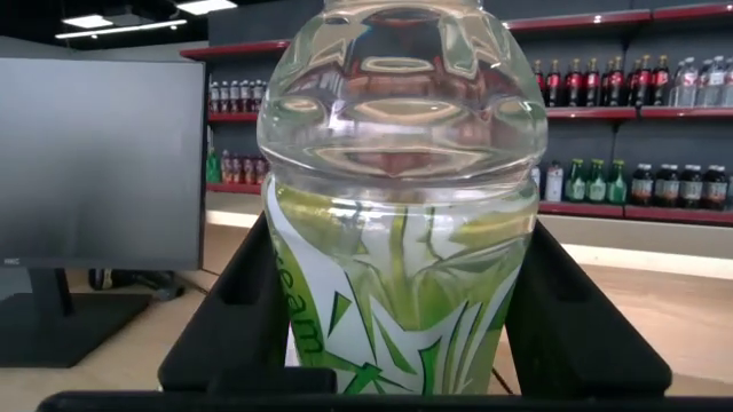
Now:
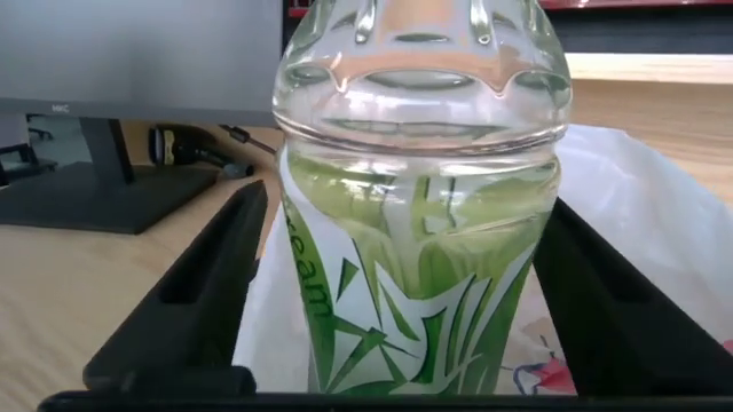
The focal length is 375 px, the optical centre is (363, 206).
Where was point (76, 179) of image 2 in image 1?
[16, 313]
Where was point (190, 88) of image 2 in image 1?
[125, 242]
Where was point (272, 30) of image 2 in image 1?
[190, 199]
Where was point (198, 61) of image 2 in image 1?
[133, 221]
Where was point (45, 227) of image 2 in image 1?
out of view
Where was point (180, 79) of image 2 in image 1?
[117, 235]
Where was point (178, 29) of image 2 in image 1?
[117, 198]
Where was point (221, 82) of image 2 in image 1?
[151, 237]
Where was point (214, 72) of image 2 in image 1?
[145, 230]
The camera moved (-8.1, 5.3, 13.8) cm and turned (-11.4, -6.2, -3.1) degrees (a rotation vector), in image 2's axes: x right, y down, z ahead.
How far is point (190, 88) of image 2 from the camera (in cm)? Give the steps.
Match in image 1: (125, 242)
Lens distortion: small
Corrected for the turn = (125, 242) rotated by (11.4, 6.2, 3.1) degrees = (178, 156)
Shift in y = 156 - 88 = 68 px
Pixels from centre = 156 - 206 = -50 px
Depth = (focal length * move down - pixels from centre * move ahead) / shift = (375 * 5.3 - (-50) * 13.8) / 68 = (1987.5 - (-690)) / 68 = 2677.5 / 68 = 39.4 cm
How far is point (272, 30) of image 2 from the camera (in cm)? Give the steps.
Match in image 1: (190, 199)
Lens distortion: small
Corrected for the turn = (190, 199) rotated by (11.4, 6.2, 3.1) degrees = (236, 117)
Shift in y = 117 - 30 = 87 px
Pixels from centre = 117 - 206 = -89 px
Depth = (focal length * move down - pixels from centre * move ahead) / shift = (375 * 5.3 - (-89) * 13.8) / 87 = (1987.5 - (-1228.2)) / 87 = 3215.7 / 87 = 37.0 cm
